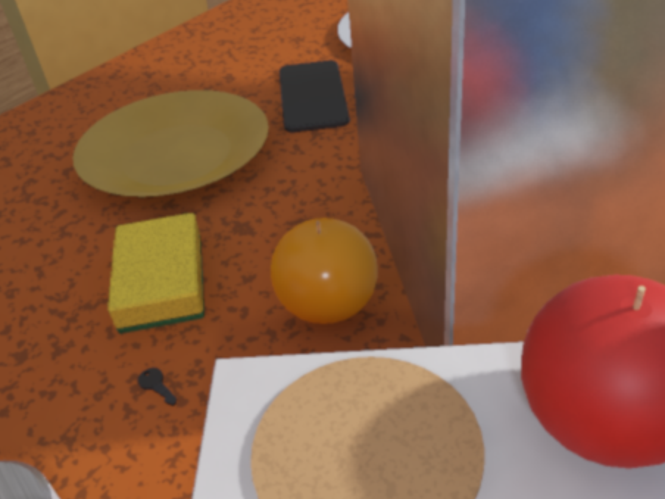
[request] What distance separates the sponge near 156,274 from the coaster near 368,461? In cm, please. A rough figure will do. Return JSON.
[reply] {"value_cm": 32}
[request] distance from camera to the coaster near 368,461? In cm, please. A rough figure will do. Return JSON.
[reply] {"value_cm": 31}
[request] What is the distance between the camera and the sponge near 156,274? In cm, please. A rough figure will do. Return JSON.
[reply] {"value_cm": 57}
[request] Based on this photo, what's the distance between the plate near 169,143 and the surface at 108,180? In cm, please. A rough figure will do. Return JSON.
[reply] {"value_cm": 9}
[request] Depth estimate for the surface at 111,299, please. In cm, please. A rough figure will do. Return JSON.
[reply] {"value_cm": 56}
